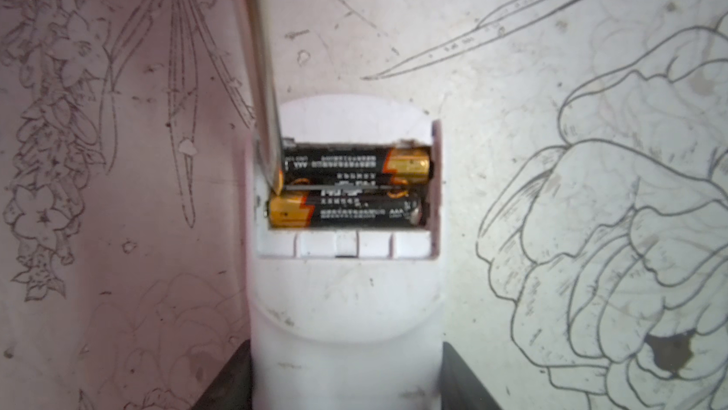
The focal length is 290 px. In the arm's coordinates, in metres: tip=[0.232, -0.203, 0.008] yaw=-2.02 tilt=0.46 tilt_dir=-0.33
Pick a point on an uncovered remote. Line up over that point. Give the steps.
Uncovered remote: at (347, 290)
Where the gripper would land: (343, 362)
Offset right in the picture ≈ 0.003 m
Offset up in the picture ≈ 0.027 m
Picture right, in the arm's axes = (cos(yaw), sin(yaw)) = (cos(-2.02), sin(-2.02)) = (-0.434, -0.901)
Picture up, in the arm's axes = (-sin(yaw), cos(yaw)) = (0.901, -0.434)
Move = offset right * picture right + offset up * picture up = 0.003 * (-0.434, -0.901) + 0.027 * (0.901, -0.434) = (0.023, -0.014) m
Target = tip + move = (0.232, -0.203) + (0.023, -0.014) = (0.255, -0.217) m
Distance to move = sqrt(0.023^2 + (-0.014)^2) = 0.027 m
Lined up before the move (within 0.02 m)? 0.027 >= 0.02, so no
